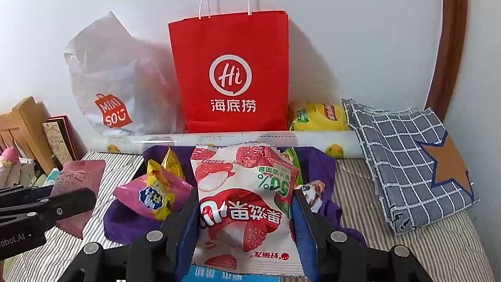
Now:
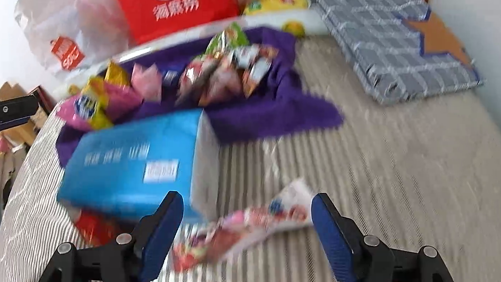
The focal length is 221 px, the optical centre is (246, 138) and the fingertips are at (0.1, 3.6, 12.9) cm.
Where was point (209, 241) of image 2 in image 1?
out of view
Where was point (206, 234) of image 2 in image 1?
out of view
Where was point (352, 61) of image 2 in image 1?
[379, 193]
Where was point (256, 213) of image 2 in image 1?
out of view
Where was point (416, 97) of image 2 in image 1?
[421, 227]
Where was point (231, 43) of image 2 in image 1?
[289, 169]
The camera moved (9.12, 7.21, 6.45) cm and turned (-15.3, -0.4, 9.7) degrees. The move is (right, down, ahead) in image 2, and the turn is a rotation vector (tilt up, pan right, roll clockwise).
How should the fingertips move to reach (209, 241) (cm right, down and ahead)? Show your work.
Same point in image 1: out of view, so can't triangulate
Estimated depth ≈ 14.5 cm
Right of the camera ≈ -2.7 cm
Down from the camera ≈ 7.4 cm
From the fingertips = (right, down, depth) − fingertips = (-2.7, 7.4, 14.5) − (0.1, 3.6, 12.9) = (-2.8, 3.8, 1.6) cm
Between the fingers? no
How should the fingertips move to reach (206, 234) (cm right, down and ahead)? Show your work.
Same point in image 1: out of view, so can't triangulate
Estimated depth ≈ 15.0 cm
Right of the camera ≈ -3.0 cm
Down from the camera ≈ 7.0 cm
From the fingertips = (right, down, depth) − fingertips = (-3.0, 7.0, 15.0) − (0.1, 3.6, 12.9) = (-3.1, 3.4, 2.1) cm
Between the fingers? no
